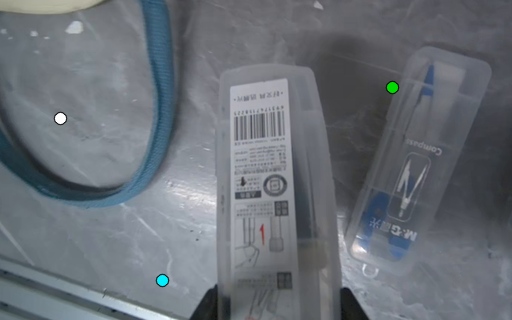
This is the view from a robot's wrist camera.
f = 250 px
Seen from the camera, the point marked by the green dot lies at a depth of 15.0 centimeters.
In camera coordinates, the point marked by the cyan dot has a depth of 20.3 centimeters.
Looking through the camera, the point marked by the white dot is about 20.5 centimeters away.
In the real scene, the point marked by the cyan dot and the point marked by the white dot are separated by 14.3 centimeters, point to point.
